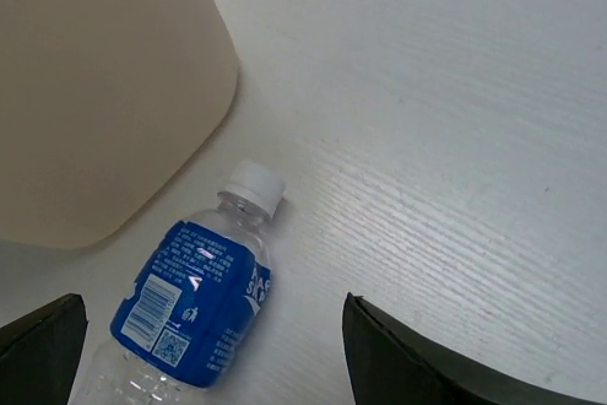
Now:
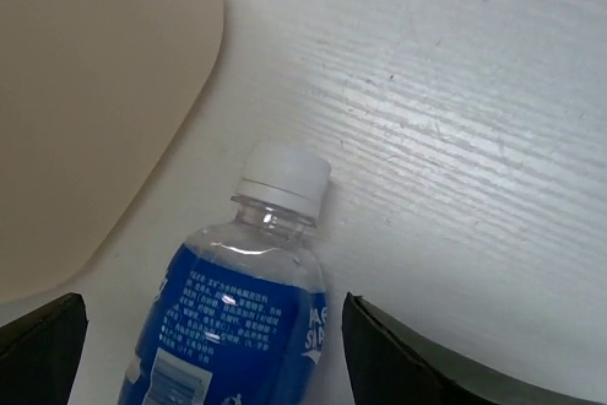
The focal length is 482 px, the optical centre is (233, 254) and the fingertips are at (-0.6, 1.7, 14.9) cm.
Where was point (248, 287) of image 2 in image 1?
[215, 240]
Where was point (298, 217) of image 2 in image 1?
[258, 211]
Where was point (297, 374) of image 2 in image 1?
[238, 309]
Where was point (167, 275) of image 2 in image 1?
[166, 235]
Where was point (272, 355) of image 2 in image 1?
[223, 286]
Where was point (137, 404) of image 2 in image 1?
[128, 311]
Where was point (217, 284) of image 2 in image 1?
[196, 235]
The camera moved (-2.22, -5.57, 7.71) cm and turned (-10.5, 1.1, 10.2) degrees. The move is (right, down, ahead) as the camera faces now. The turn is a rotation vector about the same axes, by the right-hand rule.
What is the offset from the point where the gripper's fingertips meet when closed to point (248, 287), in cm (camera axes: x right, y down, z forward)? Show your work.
Match in image 1: (215, 240)
Lens distortion: small
Without the rotation = (215, 240) rotated by (10.5, -1.1, -10.2) degrees = (195, 155)
Parallax in y = 155 - 287 = -132 px
Pixels from centre = 155 - 254 = -99 px
Depth = (focal length · move down - pixels from centre · move ahead) / parallax = (482 · (-5.57) - (-99) · 7.71) / (-132) = (-2684.74 - (-763.29)) / (-132) = -1921.45 / (-132) = 14.6 cm
Right of the camera = (x - centre x) · depth / focal length = (248 - 233) · 14.6 / 482 = 0.5 cm
Down from the camera = (y - centre y) · depth / focal length = (287 - 254) · 14.6 / 482 = 1.0 cm
Offset = (right, down, depth) - fingertips = (0.5, 1.0, 14.6) - (-0.6, 1.7, 14.9) = (1.1, -0.7, -0.3) cm
Between the fingers? yes
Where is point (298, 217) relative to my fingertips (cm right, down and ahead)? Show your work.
Match in image 1: (258, 211)
Lens distortion: small
Without the rotation = (258, 211) rotated by (10.5, -1.1, -10.2) degrees = (233, 117)
Parallax in y = 117 - 217 = -100 px
Pixels from centre = 117 - 254 = -137 px
Depth = (focal length · move down - pixels from centre · move ahead) / parallax = (482 · (-5.57) - (-137) · 7.71) / (-100) = (-2684.74 - (-1056.27)) / (-100) = -1628.47 / (-100) = 16.3 cm
Right of the camera = (x - centre x) · depth / focal length = (298 - 233) · 16.3 / 482 = 2.2 cm
Down from the camera = (y - centre y) · depth / focal length = (217 - 254) · 16.3 / 482 = -1.3 cm
Offset = (right, down, depth) - fingertips = (2.2, -1.3, 16.3) - (-0.6, 1.7, 14.9) = (2.8, -3.0, 1.4) cm
Between the fingers? no
